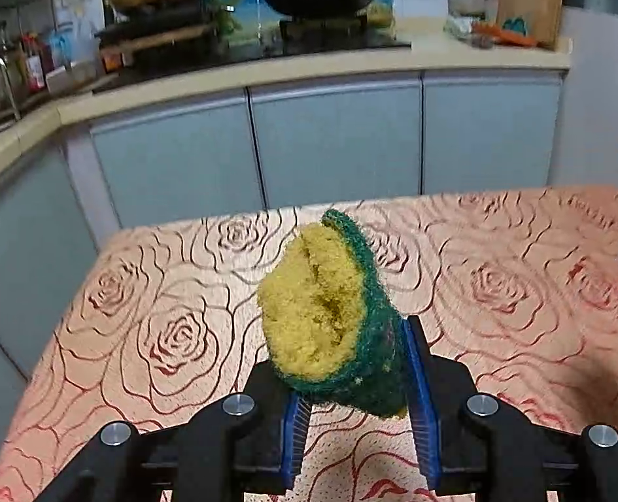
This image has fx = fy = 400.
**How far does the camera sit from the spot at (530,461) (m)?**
About 0.057 m

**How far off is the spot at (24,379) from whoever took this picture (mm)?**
About 537 mm

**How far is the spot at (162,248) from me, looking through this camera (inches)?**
About 16.5 in

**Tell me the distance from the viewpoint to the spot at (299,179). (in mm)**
About 875 mm

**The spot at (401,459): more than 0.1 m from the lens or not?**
Yes

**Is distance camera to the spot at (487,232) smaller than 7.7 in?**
No

